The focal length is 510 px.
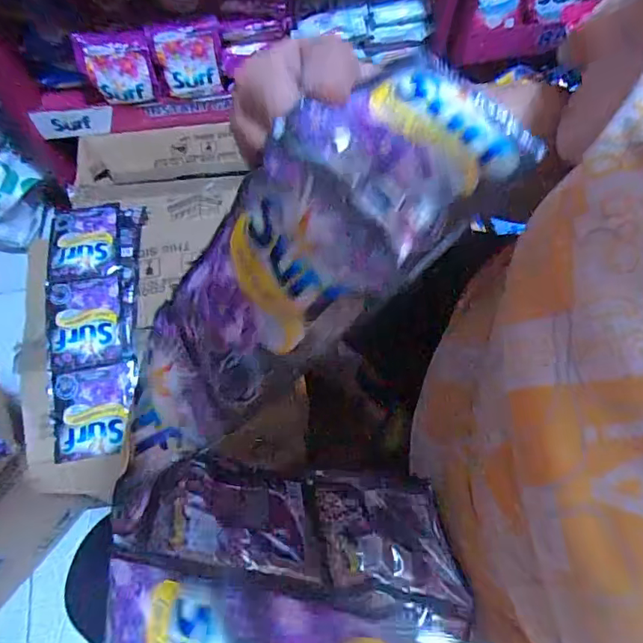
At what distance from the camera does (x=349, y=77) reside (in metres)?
0.761

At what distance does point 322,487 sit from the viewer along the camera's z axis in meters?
0.372

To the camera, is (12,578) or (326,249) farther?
(12,578)

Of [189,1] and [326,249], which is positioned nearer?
[326,249]

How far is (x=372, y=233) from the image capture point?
21.2cm

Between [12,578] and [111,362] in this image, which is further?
[12,578]

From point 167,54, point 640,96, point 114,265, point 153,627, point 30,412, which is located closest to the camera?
point 640,96

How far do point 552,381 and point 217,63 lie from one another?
0.692 metres

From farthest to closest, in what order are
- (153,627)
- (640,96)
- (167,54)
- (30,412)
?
(167,54) > (30,412) > (153,627) > (640,96)

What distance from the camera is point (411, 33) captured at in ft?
2.352

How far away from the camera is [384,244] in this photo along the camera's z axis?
0.212 m

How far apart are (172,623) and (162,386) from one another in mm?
107

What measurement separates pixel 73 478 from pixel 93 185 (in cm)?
41.0

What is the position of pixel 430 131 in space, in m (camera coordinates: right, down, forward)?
(0.049, -0.086, 0.232)

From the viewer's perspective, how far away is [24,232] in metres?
0.944

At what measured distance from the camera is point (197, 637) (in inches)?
8.50

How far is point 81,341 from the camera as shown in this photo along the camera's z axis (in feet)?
1.922

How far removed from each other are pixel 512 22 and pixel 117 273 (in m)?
0.645

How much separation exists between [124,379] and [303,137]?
44.8 cm

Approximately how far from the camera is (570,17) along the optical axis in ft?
2.065

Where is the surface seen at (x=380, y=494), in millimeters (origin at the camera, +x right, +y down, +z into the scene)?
(43, 126, 374)

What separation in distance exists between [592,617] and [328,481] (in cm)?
22.3

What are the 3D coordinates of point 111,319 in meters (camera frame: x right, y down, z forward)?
(-0.245, -0.002, 0.597)
